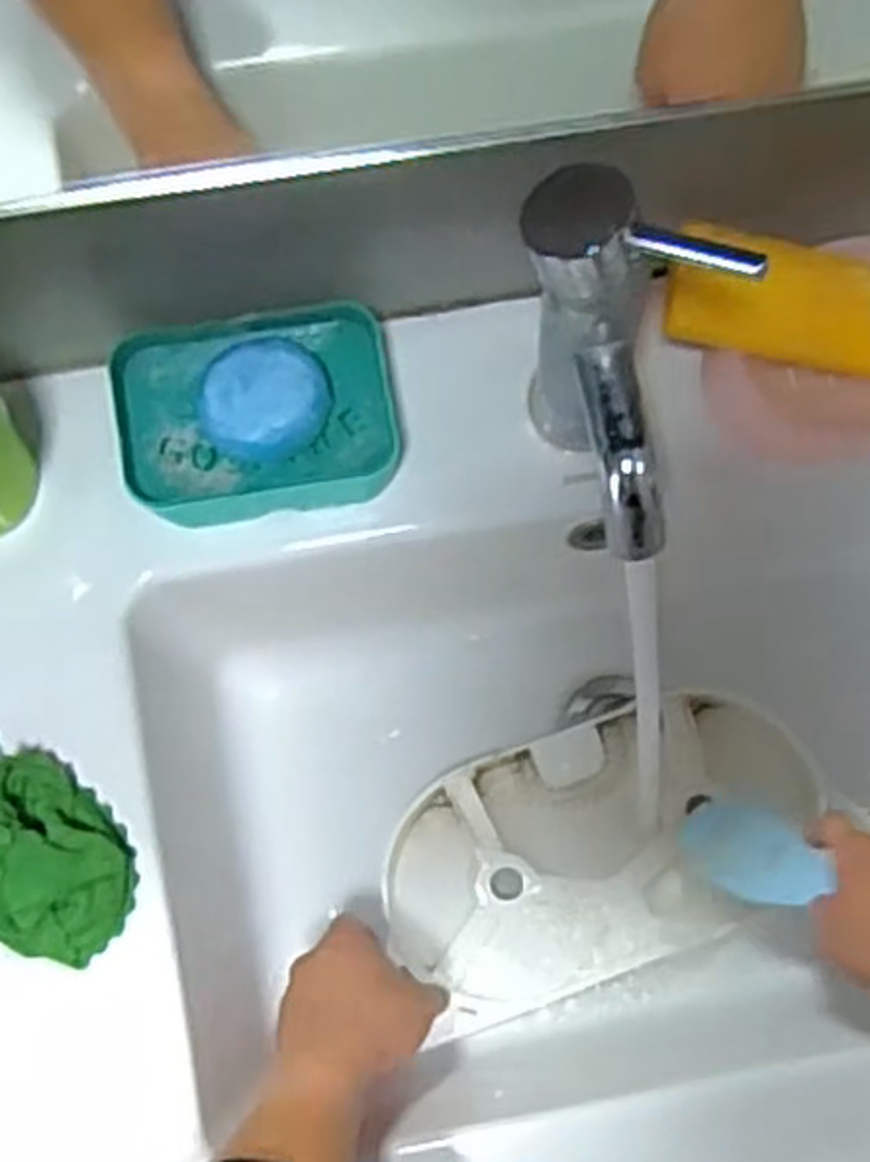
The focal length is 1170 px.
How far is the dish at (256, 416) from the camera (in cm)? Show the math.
Edge pixels: (118, 439), (396, 397)
Real size ~ 14.3 cm
Size in the image = sqrt((396 - 118)**2 + (439 - 397)**2) = 281 px
Depth = focal length * real size / size in the image = 1170 * 14.3 / 281 = 59.5 cm
